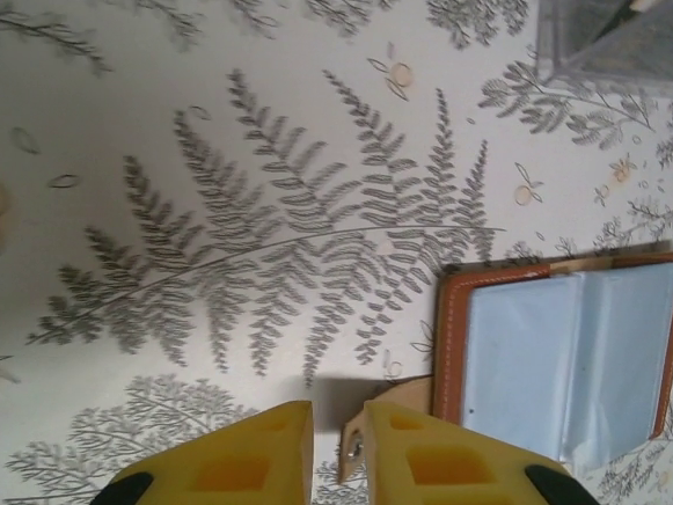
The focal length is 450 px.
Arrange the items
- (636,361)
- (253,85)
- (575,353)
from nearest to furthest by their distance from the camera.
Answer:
1. (253,85)
2. (575,353)
3. (636,361)

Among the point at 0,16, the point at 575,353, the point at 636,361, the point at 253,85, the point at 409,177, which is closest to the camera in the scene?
the point at 0,16

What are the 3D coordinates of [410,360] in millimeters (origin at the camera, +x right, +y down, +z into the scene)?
(28, 41, 173)

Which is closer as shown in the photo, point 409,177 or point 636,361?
point 409,177

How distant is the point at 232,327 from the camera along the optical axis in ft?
0.456

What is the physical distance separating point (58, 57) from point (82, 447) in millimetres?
104

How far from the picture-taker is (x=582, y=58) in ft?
0.577

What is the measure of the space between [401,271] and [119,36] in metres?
0.112

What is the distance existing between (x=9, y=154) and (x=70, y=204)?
1.7cm

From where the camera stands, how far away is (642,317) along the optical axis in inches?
8.51

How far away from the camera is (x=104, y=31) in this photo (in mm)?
111

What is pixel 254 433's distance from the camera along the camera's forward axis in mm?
74

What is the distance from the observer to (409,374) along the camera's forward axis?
0.571 ft

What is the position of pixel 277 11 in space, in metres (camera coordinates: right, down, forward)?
(-0.017, -0.069, 0.129)

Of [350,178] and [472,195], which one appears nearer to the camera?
[350,178]

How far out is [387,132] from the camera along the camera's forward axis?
5.98 inches

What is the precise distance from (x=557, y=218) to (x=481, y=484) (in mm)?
164

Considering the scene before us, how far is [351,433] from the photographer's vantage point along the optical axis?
16.5 centimetres

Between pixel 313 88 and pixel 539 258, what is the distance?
4.84 inches

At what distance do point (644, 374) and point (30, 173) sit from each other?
0.885 ft

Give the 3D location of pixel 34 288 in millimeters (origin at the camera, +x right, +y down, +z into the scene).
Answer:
(-77, 9, 113)

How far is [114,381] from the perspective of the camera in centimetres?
12.6
